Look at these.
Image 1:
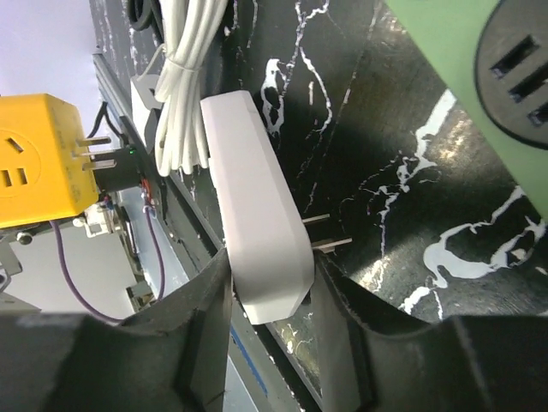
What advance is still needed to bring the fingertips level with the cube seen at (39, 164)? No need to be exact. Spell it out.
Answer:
Four centimetres
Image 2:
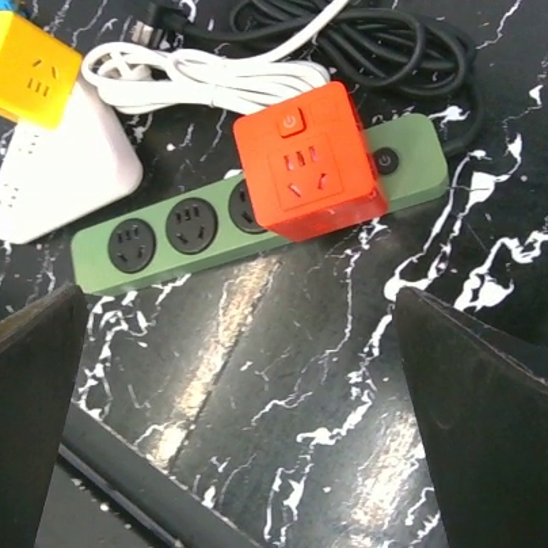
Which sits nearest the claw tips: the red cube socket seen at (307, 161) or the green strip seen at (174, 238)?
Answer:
The red cube socket
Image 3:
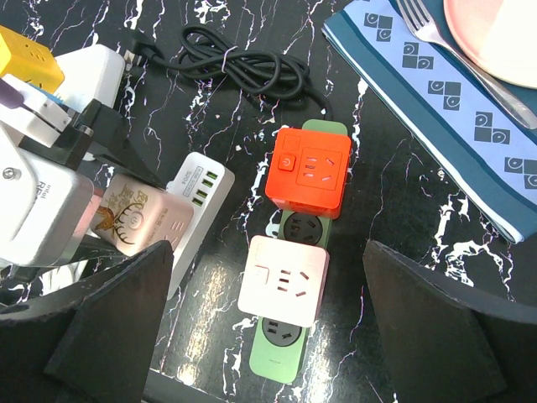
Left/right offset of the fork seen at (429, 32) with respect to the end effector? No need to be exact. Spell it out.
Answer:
Right by seventeen centimetres
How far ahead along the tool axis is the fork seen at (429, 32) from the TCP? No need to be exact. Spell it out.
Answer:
Twenty-eight centimetres
